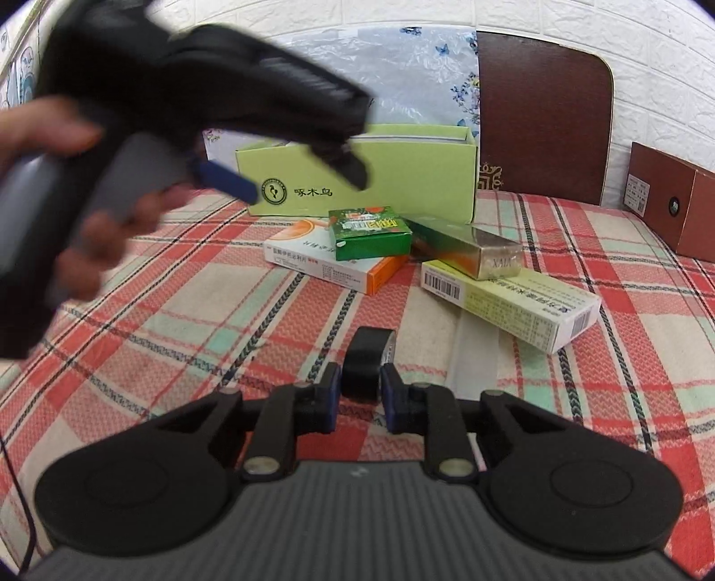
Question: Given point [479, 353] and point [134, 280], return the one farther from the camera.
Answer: Point [134, 280]

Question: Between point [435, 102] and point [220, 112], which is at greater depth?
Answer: Point [435, 102]

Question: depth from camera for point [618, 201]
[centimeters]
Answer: 40.4 centimeters

